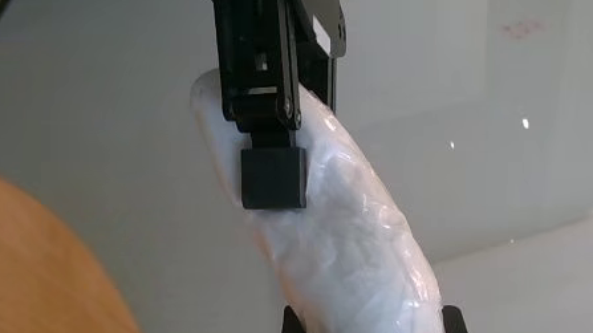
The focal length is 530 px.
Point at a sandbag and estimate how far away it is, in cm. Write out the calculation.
Pixel: (340, 250)
Edge pixels: (276, 276), (402, 213)
Size in pixels = √((402 − 276)² + (276 − 213)²) = 141 px
True size ≈ 4.3 cm
Distance from the camera = focal length × true size / size in pixels = 530 × 4.3 / 141 = 16.2 cm
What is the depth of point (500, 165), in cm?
91.7
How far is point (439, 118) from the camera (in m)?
1.044
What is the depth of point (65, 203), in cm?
105.8
